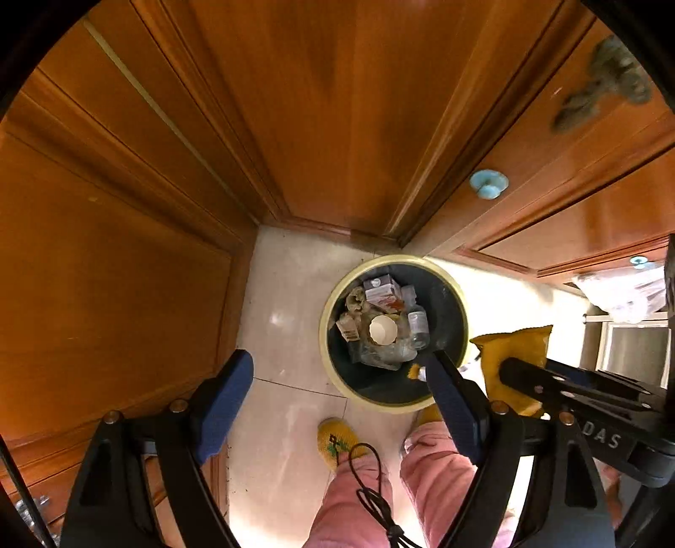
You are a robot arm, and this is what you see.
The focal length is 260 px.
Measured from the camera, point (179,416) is 2.6 inches away.
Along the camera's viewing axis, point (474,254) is 18.7 inches out.
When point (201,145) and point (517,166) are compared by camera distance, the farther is point (201,145).
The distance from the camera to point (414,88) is 5.2 inches.
